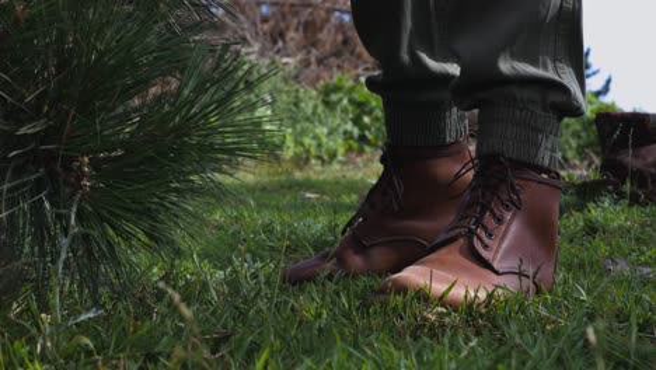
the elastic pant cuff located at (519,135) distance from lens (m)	1.53
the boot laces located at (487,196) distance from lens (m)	1.56
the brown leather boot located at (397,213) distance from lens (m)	1.72
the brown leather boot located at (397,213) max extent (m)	0.31
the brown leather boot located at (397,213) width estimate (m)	0.11
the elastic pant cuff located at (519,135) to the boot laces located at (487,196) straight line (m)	0.09
